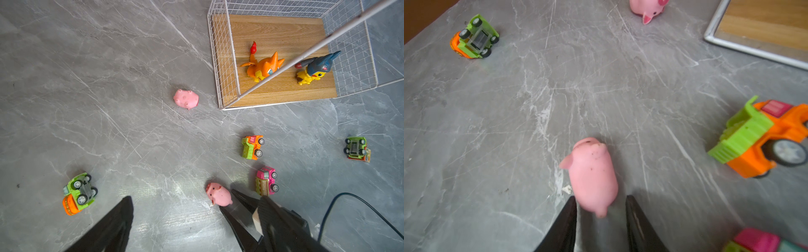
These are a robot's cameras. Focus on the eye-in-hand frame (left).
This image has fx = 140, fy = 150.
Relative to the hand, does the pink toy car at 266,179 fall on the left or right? Right.
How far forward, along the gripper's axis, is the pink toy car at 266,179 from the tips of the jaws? 133 millimetres.
